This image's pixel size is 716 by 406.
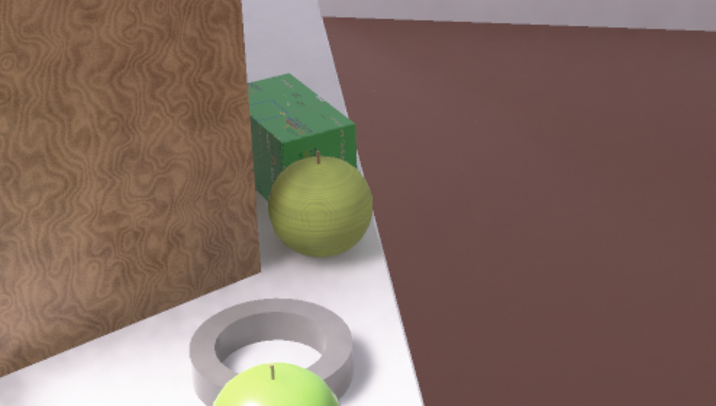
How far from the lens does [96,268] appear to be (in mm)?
927

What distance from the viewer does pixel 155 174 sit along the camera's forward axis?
927 mm

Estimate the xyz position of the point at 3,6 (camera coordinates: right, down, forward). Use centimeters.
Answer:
(-21.8, -12.1, 80.9)

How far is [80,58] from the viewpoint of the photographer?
856 millimetres

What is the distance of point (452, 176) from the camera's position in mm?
2781

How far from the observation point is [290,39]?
1434 mm

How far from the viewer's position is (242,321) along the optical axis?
0.928m

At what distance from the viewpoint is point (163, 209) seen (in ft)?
3.094

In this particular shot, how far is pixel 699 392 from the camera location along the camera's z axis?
2.127 m

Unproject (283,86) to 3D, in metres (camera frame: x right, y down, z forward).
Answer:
(-0.065, -0.102, 1.155)

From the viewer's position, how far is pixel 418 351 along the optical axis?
7.354ft

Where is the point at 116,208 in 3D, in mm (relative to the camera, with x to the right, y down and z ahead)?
(-167, 4, 918)
